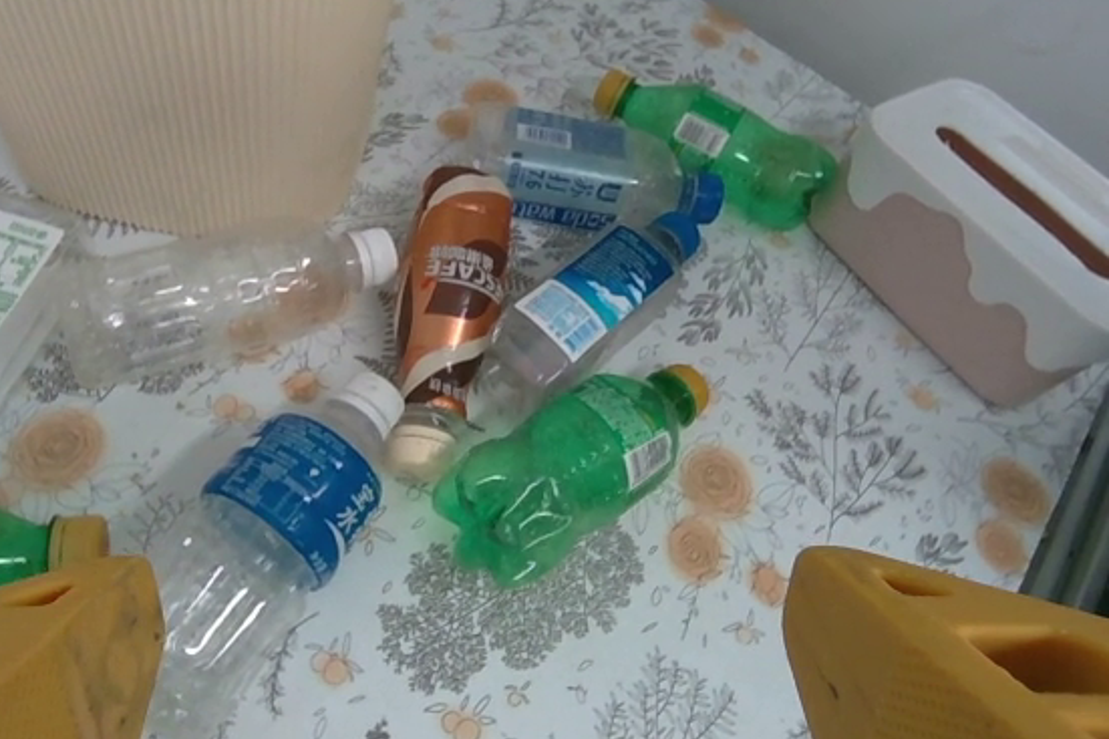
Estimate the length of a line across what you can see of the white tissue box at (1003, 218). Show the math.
Actual size ≈ 14.9 cm
Edge pixels: (905, 324), (1069, 149)
Size in the image = sqrt((1069 - 905)^2 + (324 - 149)^2) = 240 px
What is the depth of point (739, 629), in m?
0.37
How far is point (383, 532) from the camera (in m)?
0.37
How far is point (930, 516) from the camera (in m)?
0.42
